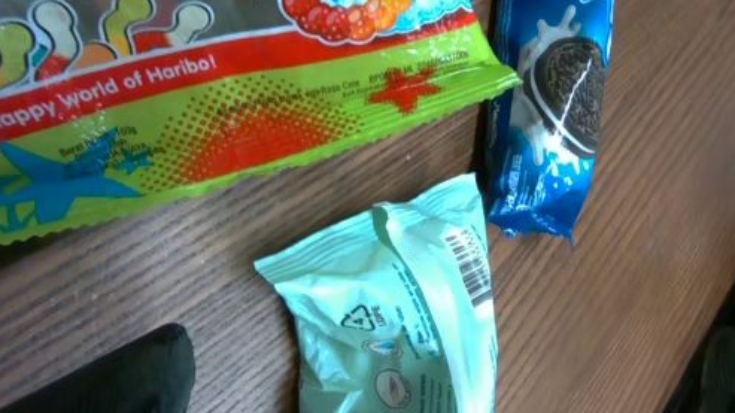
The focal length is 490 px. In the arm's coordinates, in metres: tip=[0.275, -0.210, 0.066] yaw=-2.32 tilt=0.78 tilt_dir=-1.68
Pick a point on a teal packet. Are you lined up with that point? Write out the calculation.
Teal packet: at (382, 282)
Spot straight below the gripper: (341, 306)
Error right in the picture ≈ 0.010 m
Error up in the picture ≈ 0.005 m
Picture right, in the arm's axes = (cos(yaw), sin(yaw)) = (cos(-2.32), sin(-2.32)) = (-0.681, -0.732)
Picture up, in the arm's axes = (-sin(yaw), cos(yaw)) = (0.732, -0.681)
Move = error right * picture right + error up * picture up = 0.010 * (-0.681, -0.732) + 0.005 * (0.732, -0.681) = (-0.003, -0.011) m
New position = tip + move = (0.275, -0.210) + (-0.003, -0.011) = (0.272, -0.221) m
Distance to move = sqrt((-0.003)^2 + (-0.011)^2) = 0.011 m
Lined up (within 0.02 m)? 0.011 < 0.02, so yes
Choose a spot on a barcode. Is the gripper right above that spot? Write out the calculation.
Barcode: at (464, 246)
Spot straight below the gripper: (341, 306)
Error right in the picture ≈ 0.046 m
Error up in the picture ≈ 0.011 m
Picture right, in the arm's axes = (cos(yaw), sin(yaw)) = (cos(-2.32), sin(-2.32)) = (-0.681, -0.732)
Picture up, in the arm's axes = (-sin(yaw), cos(yaw)) = (0.732, -0.681)
Move = error right * picture right + error up * picture up = 0.046 * (-0.681, -0.732) + 0.011 * (0.732, -0.681) = (-0.023, -0.041) m
New position = tip + move = (0.275, -0.210) + (-0.023, -0.041) = (0.252, -0.251) m
Distance to move = sqrt((-0.023)^2 + (-0.041)^2) = 0.047 m
Lined up (within 0.02 m)? 0.047 >= 0.02, so no
